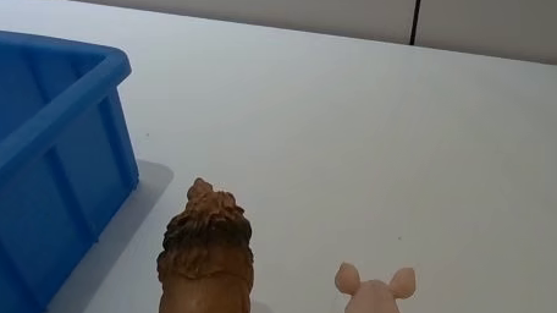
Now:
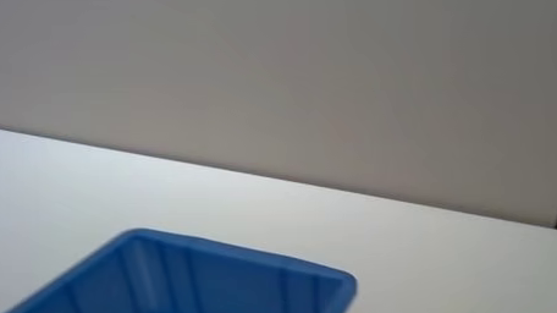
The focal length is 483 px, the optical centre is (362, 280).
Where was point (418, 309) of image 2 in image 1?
[243, 124]
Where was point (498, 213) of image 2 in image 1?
[345, 30]
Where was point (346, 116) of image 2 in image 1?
out of view
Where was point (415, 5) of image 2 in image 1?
out of view
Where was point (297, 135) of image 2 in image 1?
out of view
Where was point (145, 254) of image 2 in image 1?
out of view
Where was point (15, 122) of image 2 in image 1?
out of view
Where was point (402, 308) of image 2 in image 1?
[224, 124]
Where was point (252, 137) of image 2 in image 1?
out of view
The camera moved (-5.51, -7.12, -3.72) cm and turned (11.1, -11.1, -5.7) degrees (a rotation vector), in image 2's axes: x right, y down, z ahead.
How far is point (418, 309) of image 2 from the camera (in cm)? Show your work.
Same point in image 1: (243, 124)
Lens distortion: small
Without the rotation = (243, 124) rotated by (-11.1, 11.1, 5.7) degrees = (352, 219)
Disparity in y = 219 - 309 = -90 px
Pixels from centre = 219 - 280 = -61 px
Depth = (focal length · move down - pixels from centre · move ahead) / disparity = (483 · (-7.12) - (-61) · (-3.72)) / (-90) = (-3438.96 - 226.92) / (-90) = -3665.88 / (-90) = 40.7 cm
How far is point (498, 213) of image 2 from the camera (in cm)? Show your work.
Same point in image 1: (345, 30)
Lens distortion: small
Without the rotation = (345, 30) rotated by (-11.1, 11.1, 5.7) degrees = (456, 140)
Disparity in y = 140 - 213 = -73 px
Pixels from centre = 140 - 280 = -140 px
Depth = (focal length · move down - pixels from centre · move ahead) / disparity = (483 · (-7.12) - (-140) · (-3.72)) / (-73) = (-3438.96 - 520.8) / (-73) = -3959.76 / (-73) = 54.2 cm
